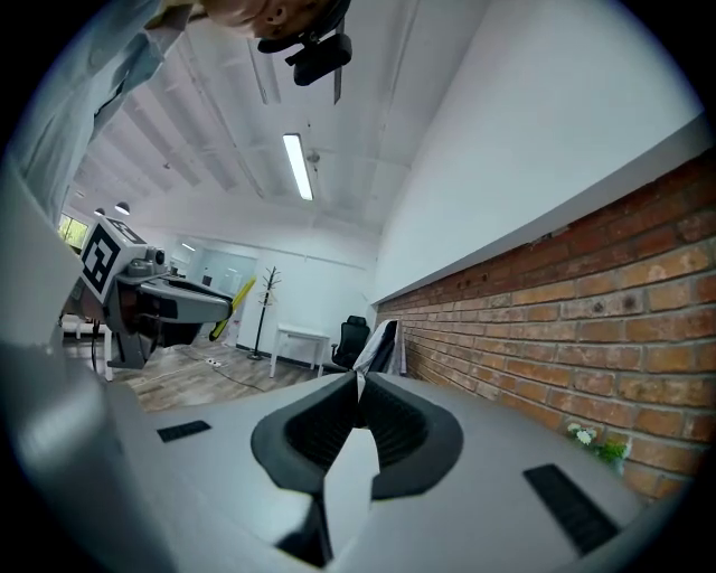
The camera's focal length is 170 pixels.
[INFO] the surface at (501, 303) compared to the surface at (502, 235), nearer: the surface at (502, 235)
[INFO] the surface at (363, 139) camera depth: 1.76 meters
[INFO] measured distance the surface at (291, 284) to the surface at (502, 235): 3.47 meters
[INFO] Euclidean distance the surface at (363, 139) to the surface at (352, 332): 3.12 meters
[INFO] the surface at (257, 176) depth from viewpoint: 2.86 meters
